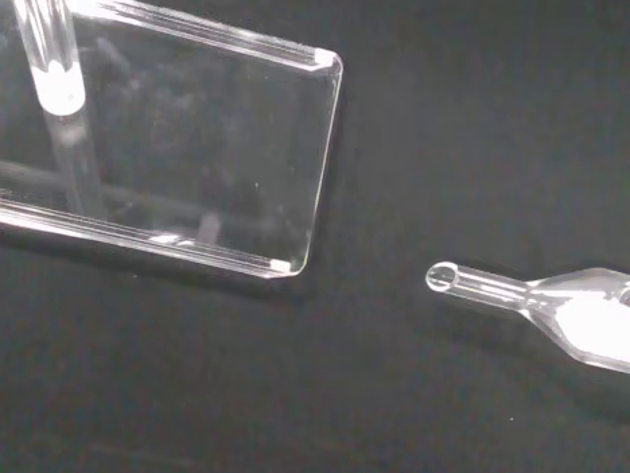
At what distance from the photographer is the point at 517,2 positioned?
0.365m

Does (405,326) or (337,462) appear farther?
(405,326)

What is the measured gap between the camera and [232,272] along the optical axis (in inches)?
11.78

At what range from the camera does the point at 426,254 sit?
316 mm

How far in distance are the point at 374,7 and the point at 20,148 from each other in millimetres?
156

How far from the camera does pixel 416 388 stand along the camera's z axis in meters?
0.298

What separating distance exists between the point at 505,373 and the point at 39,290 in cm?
16.9

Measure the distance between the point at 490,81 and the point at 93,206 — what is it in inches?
6.76

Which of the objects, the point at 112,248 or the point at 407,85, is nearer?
the point at 112,248

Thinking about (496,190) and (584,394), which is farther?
(496,190)

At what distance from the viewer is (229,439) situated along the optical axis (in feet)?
0.920

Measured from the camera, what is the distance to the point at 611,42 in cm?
36.7

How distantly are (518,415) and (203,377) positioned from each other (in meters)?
0.115

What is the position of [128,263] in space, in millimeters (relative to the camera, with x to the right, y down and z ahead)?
(-66, 10, 294)

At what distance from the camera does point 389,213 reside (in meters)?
0.319

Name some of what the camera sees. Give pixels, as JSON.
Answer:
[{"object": "glass scoop", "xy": [602, 324]}]

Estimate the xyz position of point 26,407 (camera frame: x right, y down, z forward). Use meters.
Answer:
(-0.093, 0.055, 0.272)

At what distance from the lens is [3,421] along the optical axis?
270mm
